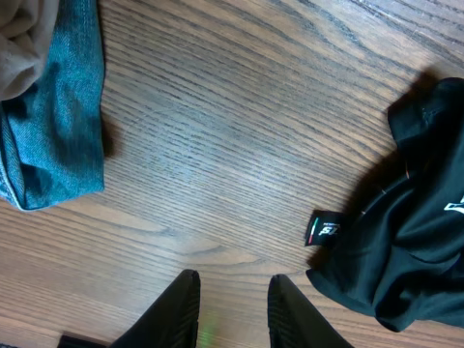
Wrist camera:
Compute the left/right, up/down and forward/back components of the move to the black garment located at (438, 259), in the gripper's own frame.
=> Right: 10.6 centimetres, down: 3.9 centimetres and forward: 5.6 centimetres.
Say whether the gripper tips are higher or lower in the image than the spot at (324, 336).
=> Higher.
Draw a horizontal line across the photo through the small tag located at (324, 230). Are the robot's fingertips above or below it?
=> Below.
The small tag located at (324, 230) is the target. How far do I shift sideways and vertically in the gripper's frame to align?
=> Right: 5.7 centimetres and down: 4.8 centimetres.
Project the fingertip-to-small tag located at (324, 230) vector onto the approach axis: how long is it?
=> 9.4 centimetres.
